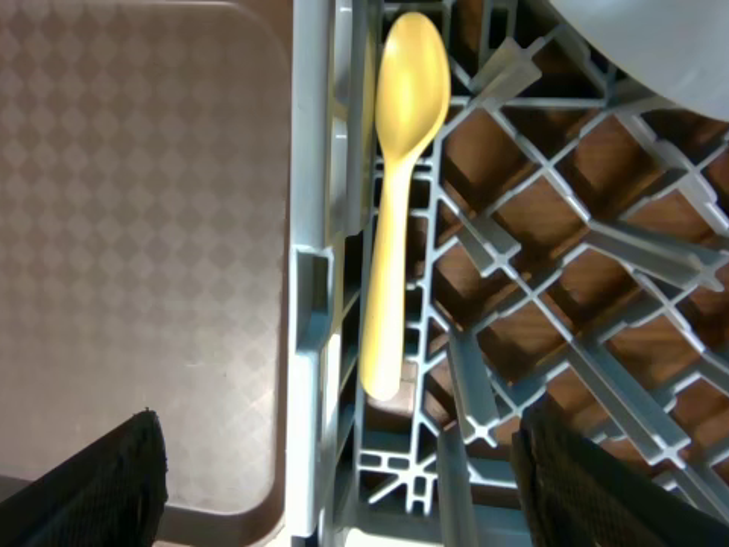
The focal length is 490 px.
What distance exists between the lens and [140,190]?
241 mm

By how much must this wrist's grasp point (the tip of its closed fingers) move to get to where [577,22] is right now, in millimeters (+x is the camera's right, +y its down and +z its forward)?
(55, -91, 19)

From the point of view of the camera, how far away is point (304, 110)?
12.9cm

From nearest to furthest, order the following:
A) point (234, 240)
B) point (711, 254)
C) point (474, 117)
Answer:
point (711, 254) → point (474, 117) → point (234, 240)

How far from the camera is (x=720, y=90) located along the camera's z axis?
0.120 metres

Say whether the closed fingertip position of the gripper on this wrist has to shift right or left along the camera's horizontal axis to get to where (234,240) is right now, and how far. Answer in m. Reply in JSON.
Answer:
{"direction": "left", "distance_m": 0.058}

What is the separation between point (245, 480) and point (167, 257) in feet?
0.430

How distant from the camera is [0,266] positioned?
258mm

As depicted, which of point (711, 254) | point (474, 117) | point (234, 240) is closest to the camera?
point (711, 254)

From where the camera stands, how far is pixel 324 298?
15.7 cm

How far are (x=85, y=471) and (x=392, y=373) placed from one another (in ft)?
0.528

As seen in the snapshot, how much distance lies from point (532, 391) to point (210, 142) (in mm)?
188

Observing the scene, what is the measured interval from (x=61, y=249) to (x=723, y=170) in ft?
1.035

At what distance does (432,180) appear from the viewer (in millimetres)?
212

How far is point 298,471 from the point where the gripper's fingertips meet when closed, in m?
0.066

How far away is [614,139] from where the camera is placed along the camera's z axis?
216 millimetres

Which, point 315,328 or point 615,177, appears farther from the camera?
point 615,177

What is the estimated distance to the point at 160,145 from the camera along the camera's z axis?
0.771 ft

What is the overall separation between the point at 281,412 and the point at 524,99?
189mm

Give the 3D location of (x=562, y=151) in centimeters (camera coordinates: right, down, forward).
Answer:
(7.7, -4.8, 19.8)

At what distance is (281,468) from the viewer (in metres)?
0.267

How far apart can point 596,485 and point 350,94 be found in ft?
0.432

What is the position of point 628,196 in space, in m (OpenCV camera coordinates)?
(0.113, -0.033, 0.219)

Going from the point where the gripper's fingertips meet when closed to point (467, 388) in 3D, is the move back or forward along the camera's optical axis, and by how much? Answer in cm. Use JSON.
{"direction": "forward", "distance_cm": 7.7}

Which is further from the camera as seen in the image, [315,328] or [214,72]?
[214,72]

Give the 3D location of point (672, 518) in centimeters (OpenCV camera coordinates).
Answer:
(3.6, 2.9, 6.1)
